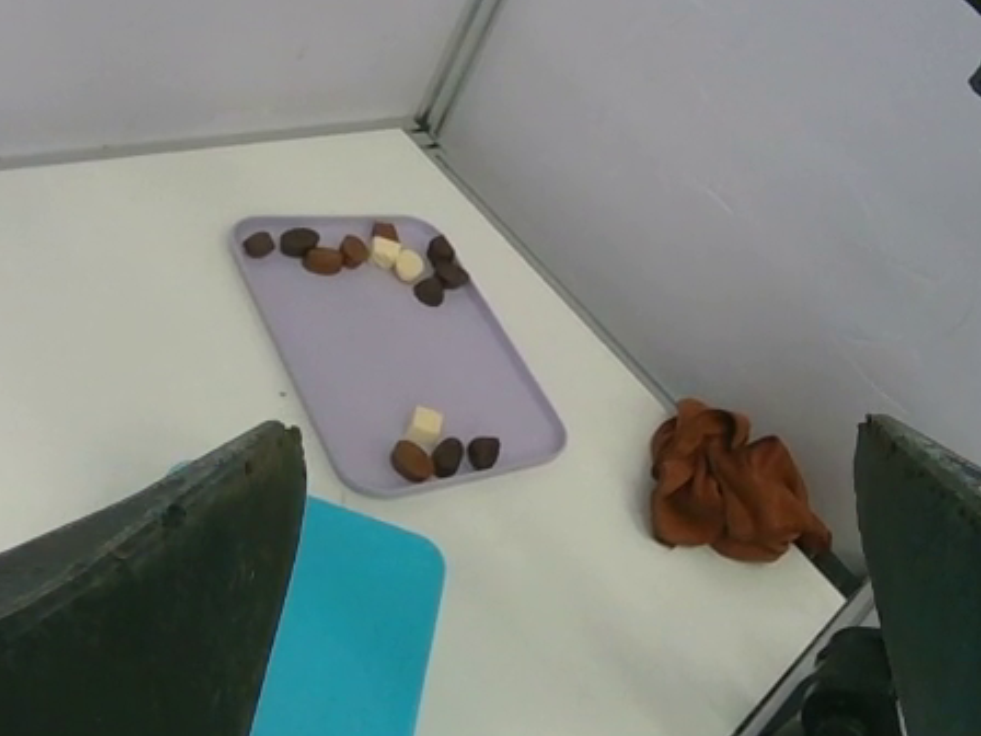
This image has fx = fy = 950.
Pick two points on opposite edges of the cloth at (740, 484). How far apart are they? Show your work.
Physical size ≈ 13.9 cm
Edges: (740, 415), (740, 559)
Apparent size = 559 - 415 = 144 px
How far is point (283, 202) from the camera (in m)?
0.890
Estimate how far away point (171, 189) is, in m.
0.832
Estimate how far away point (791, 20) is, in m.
0.882
